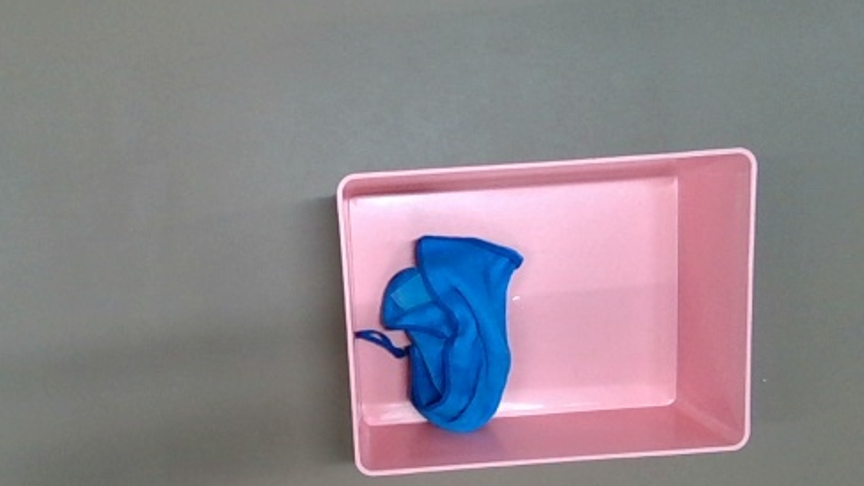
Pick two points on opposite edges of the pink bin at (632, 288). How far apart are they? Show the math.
Physical size ≈ 33.5 cm
Opposite edges: (349, 325), (751, 299)
Apparent size = √((751 - 349)² + (325 - 299)²) = 403 px
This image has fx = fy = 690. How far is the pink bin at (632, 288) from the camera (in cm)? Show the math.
Distance from the camera = focal length · physical size / apparent size = 690 · 33.5 / 403 = 57.4 cm
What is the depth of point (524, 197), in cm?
62.5
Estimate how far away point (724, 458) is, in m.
0.67
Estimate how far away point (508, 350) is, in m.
0.62
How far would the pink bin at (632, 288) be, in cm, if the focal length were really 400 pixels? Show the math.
Distance from the camera = focal length · physical size / apparent size = 400 · 33.5 / 403 = 33.3 cm
